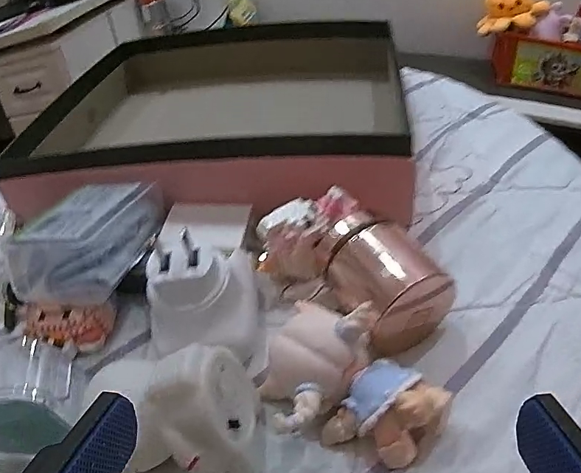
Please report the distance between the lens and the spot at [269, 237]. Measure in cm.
Roughly 21.6 centimeters

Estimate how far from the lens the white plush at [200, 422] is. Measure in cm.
Roughly 13.8 centimeters

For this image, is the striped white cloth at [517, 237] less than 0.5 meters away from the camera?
Yes

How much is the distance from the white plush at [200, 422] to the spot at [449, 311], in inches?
Roughly 5.1 inches

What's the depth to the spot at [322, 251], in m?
Roughly 0.213 meters

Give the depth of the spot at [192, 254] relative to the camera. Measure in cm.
Roughly 18.3 centimeters

